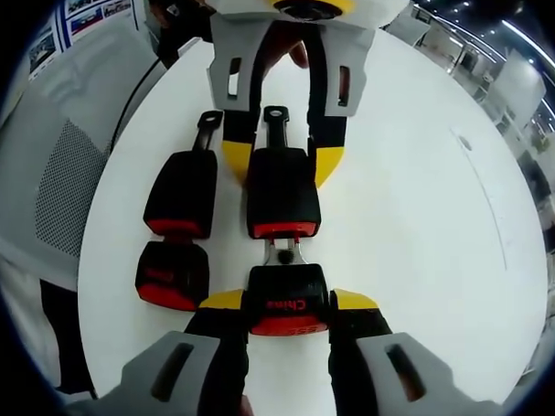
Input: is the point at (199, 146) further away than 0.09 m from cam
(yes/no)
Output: Yes.
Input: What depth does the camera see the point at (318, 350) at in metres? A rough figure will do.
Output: About 0.11 m from the camera.
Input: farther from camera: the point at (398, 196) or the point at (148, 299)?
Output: That would be the point at (398, 196).
